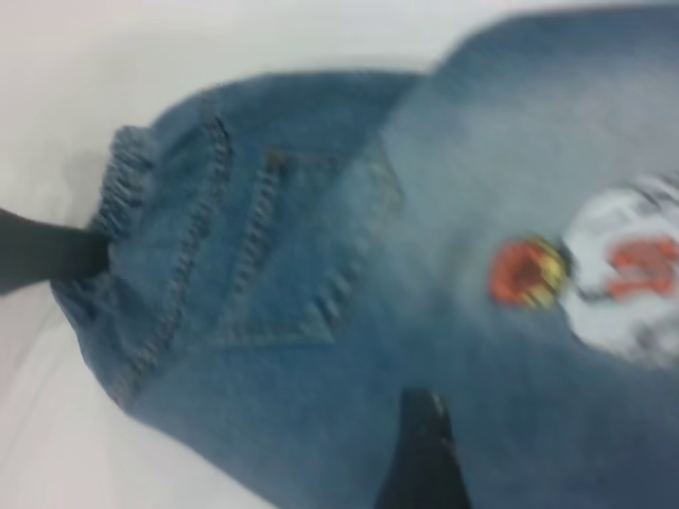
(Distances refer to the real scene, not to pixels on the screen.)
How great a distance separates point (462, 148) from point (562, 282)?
0.215 feet

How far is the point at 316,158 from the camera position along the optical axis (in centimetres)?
34.8

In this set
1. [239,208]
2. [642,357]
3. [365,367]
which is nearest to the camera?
[642,357]

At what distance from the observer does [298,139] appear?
36.1cm

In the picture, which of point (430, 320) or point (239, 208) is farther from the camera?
point (239, 208)

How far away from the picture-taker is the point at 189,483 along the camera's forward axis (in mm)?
370

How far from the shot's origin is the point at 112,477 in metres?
0.401

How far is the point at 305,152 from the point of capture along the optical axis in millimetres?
354

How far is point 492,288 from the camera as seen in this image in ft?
0.766

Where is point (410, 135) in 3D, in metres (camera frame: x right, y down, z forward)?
(0.031, -0.051, 0.262)

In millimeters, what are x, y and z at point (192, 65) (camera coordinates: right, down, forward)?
(-105, -145, 482)

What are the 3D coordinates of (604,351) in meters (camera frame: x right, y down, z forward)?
(0.085, 0.029, 0.205)

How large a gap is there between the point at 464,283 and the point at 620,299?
0.180 ft

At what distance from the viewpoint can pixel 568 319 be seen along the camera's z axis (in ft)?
0.704

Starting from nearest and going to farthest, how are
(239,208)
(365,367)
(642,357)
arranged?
(642,357), (365,367), (239,208)

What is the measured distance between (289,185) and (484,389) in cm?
17.2

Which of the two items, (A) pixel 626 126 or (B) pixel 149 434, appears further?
(B) pixel 149 434

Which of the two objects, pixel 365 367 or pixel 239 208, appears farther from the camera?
pixel 239 208

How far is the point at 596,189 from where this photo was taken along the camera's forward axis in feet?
0.730

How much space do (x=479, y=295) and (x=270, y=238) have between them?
0.144 meters

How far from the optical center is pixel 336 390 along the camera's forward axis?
271 mm

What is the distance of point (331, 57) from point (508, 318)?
235 mm

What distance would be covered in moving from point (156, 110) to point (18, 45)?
266 mm
